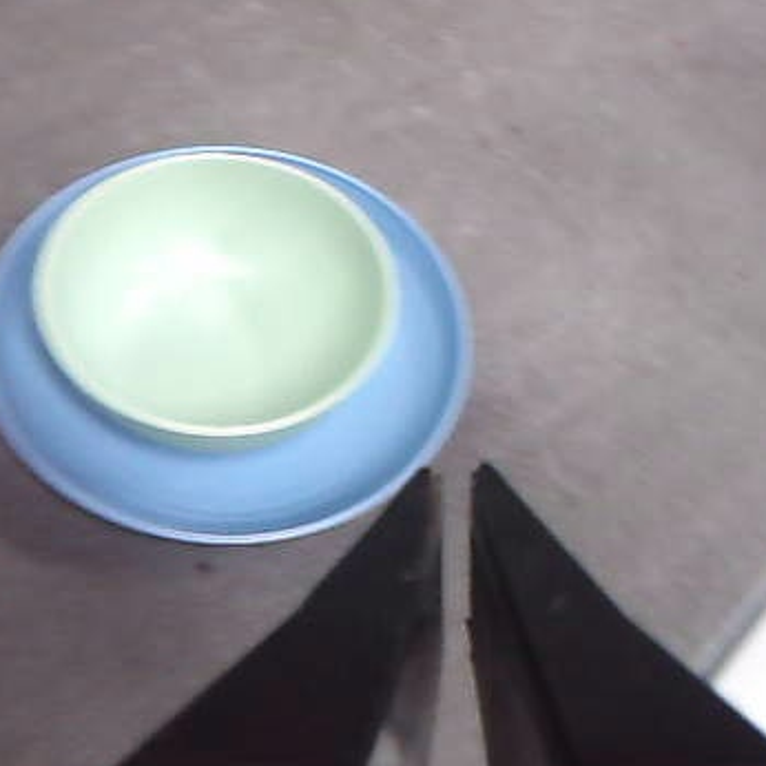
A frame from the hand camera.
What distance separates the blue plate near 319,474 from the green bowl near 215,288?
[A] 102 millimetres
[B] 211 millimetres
A
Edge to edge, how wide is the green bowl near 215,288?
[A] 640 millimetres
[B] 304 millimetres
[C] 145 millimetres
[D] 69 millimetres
C
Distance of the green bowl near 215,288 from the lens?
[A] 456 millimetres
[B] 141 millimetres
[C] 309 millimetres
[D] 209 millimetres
A
